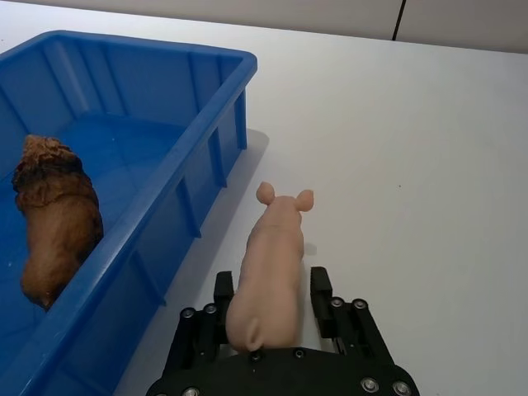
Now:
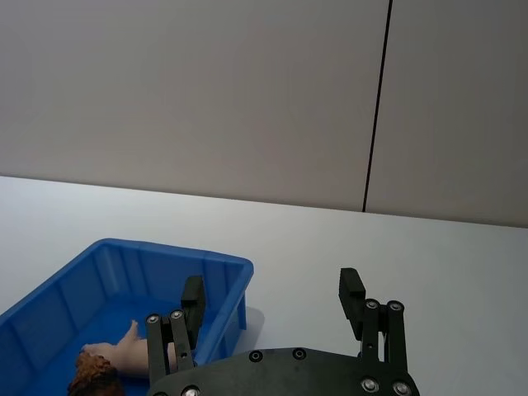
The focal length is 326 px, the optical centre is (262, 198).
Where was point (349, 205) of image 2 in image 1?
[376, 32]
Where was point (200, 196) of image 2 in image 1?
[190, 21]
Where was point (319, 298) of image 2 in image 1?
[336, 123]
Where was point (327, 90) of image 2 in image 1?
out of view
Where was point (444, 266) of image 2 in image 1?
[492, 96]
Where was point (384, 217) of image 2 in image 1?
[419, 46]
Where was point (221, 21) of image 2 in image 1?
out of view
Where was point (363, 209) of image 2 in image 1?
[393, 38]
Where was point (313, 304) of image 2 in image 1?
[329, 128]
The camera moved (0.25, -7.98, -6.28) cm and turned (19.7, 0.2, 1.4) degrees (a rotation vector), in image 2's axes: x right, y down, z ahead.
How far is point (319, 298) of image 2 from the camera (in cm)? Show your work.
Match in image 1: (336, 123)
Lens distortion: small
Corrected for the turn = (336, 123) rotated by (-19.7, -0.2, -1.4) degrees = (333, 235)
Disparity in y = 235 - 298 = -63 px
Pixels from centre = 235 - 198 = 37 px
Depth = (focal length * move down - pixels from centre * move ahead) / disparity = (326 * (-7.98) - 37 * (-6.28)) / (-63) = (-2601.48 - (-232.36)) / (-63) = -2369.12 / (-63) = 37.6 cm
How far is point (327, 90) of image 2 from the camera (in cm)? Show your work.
Match in image 1: out of view, so can't triangulate
Estimated depth ~ 48.1 cm
